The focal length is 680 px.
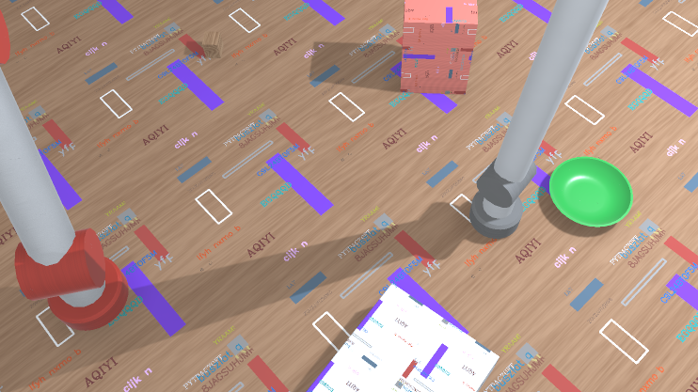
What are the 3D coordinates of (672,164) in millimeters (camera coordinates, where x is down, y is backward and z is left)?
(-46, -977, -469)

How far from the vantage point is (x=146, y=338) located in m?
0.871

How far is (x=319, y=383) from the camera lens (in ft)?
2.554

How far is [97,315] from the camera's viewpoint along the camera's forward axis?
854 millimetres

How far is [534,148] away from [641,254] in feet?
0.891

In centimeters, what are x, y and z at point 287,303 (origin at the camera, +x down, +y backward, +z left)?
(14.1, -88.9, 8.1)

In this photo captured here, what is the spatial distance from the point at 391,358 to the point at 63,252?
397mm

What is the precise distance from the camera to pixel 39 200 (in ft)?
2.409

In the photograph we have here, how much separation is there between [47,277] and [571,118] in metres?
0.756

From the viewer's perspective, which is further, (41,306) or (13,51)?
(13,51)

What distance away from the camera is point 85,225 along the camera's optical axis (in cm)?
95.9

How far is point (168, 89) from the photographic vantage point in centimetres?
108.0

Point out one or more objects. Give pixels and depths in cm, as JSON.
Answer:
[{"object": "box", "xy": [398, 372], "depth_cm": 78.1}, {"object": "bowl", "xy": [591, 191], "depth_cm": 95.4}]

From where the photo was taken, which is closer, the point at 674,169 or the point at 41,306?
the point at 41,306

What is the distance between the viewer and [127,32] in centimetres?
114.7

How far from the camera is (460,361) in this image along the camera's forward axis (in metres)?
0.785

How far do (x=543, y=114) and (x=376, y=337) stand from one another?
32.1cm
